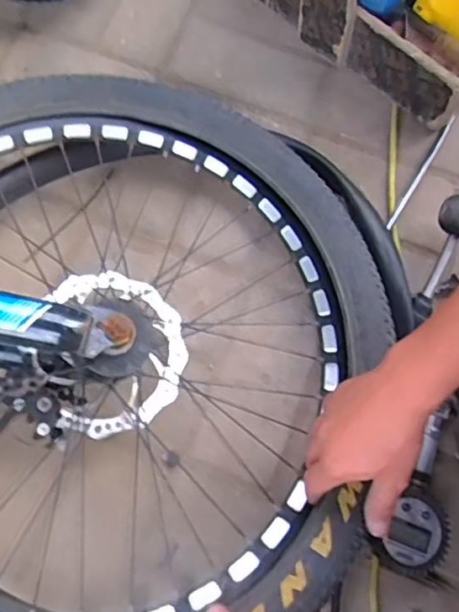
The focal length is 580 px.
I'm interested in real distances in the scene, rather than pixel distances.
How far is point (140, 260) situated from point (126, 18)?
12.55 inches

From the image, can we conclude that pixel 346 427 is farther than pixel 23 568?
No

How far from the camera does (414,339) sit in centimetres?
44.6

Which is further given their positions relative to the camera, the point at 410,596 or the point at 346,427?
the point at 410,596

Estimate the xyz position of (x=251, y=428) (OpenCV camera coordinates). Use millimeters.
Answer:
(22, 112, 575)

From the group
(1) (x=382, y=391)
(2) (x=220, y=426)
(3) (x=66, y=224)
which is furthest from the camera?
(3) (x=66, y=224)

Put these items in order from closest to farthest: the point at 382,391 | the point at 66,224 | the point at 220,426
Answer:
1. the point at 382,391
2. the point at 220,426
3. the point at 66,224

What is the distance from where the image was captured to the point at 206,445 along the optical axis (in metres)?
0.62

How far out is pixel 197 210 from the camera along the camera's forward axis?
0.66 m

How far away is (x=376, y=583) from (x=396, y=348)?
0.833ft

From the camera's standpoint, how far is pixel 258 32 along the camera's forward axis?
69.0 centimetres

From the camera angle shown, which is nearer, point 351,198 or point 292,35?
point 351,198

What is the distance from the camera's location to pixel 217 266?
64.1 cm

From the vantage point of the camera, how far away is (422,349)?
17.11 inches

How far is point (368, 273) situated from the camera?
577 mm

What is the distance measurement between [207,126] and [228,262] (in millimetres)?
150

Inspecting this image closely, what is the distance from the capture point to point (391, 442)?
1.481 ft

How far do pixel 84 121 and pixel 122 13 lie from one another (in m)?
0.22

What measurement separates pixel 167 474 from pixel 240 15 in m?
0.54

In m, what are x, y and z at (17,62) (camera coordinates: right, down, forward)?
(-0.265, -0.304, 0.696)

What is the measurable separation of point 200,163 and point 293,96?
6.17 inches

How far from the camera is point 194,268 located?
641mm

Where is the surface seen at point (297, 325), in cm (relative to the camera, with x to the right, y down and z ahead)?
(7.1, 1.7, 61.4)
